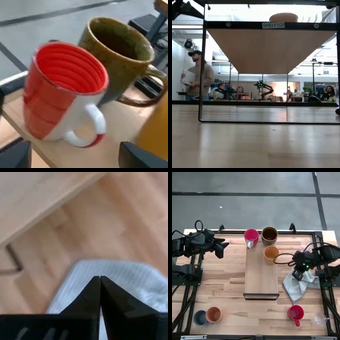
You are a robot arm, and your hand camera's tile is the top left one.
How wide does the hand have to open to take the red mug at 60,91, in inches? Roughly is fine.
3 in
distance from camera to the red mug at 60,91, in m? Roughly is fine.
I'd say 0.23 m.
